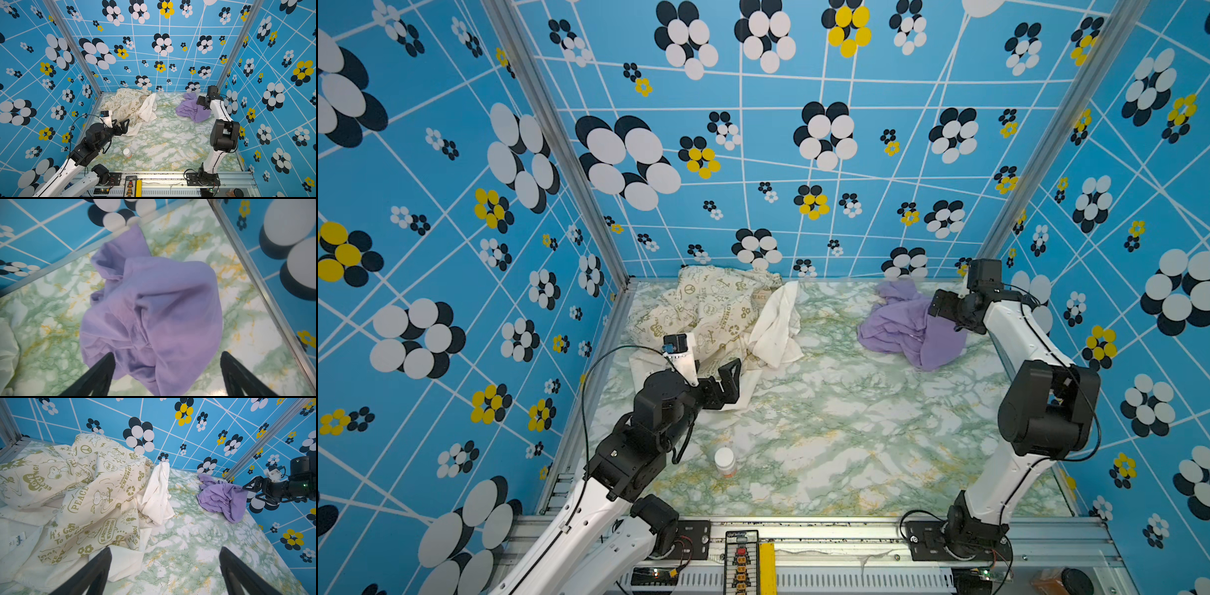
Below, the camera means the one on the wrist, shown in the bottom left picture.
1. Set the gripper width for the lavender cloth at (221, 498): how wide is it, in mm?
262mm
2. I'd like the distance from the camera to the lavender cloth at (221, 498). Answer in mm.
595mm
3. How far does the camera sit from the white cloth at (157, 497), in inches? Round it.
16in
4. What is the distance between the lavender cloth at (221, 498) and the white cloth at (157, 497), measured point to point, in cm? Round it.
38cm
